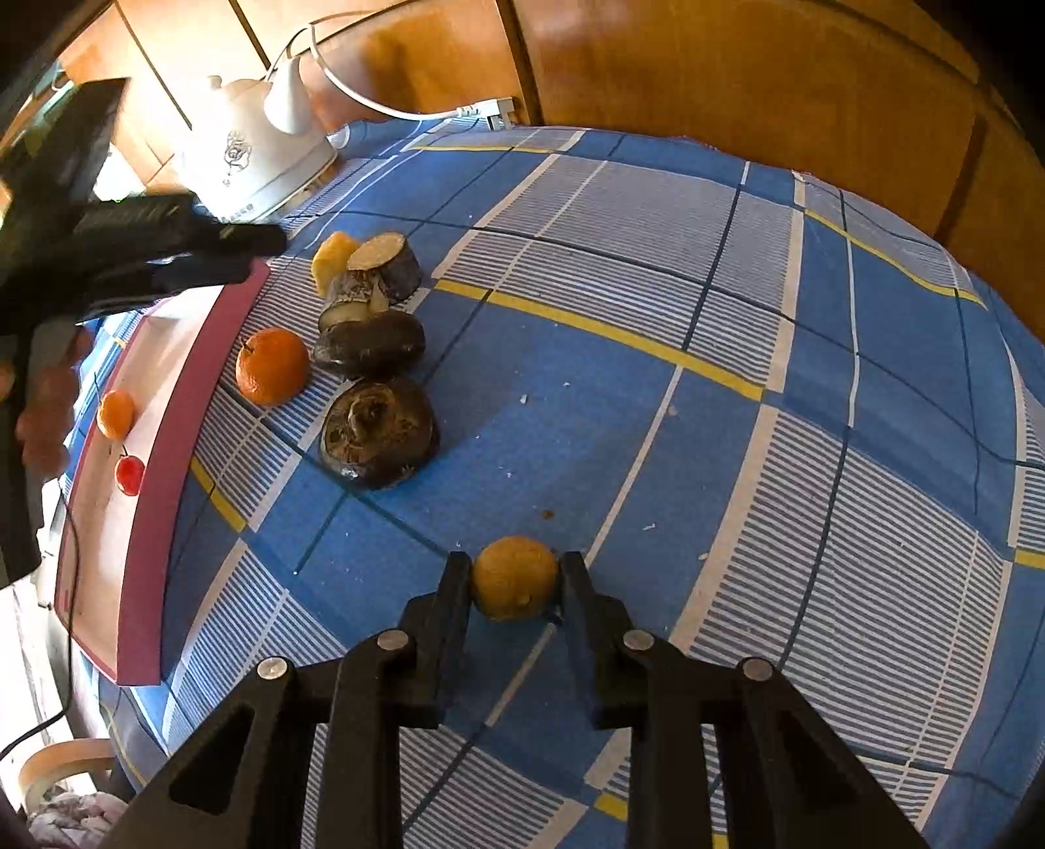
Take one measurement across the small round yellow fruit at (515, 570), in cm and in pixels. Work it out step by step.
Real span: about 2.5 cm
Opposite edges: (515, 535), (515, 620)
Span in pixels = 620 - 535 = 85 px
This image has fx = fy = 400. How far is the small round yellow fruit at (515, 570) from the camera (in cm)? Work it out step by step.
Depth = focal length * real span / span in pixels = 400 * 2.5 / 85 = 11.8 cm
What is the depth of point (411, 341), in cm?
15.1
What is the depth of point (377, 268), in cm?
17.3
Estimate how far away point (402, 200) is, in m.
0.24
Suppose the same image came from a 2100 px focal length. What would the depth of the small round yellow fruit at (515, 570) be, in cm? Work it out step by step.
Depth = focal length * real span / span in pixels = 2100 * 2.5 / 85 = 61.8 cm
